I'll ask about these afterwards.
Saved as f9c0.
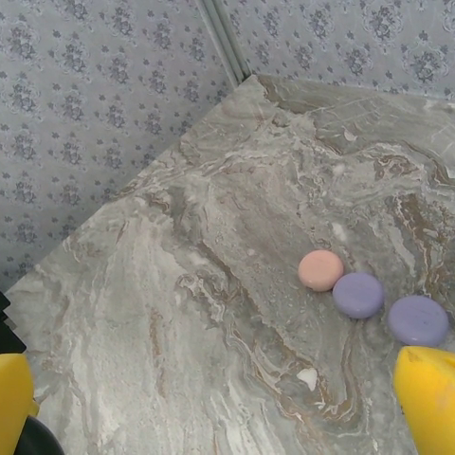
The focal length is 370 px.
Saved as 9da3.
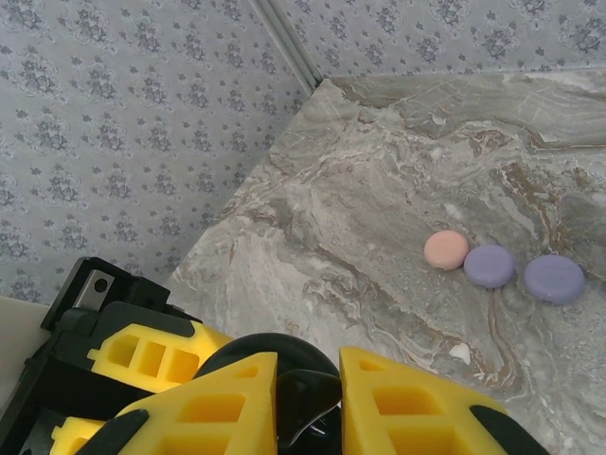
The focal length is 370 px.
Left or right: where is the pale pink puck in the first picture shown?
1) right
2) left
1) right
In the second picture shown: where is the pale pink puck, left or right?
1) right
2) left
1) right
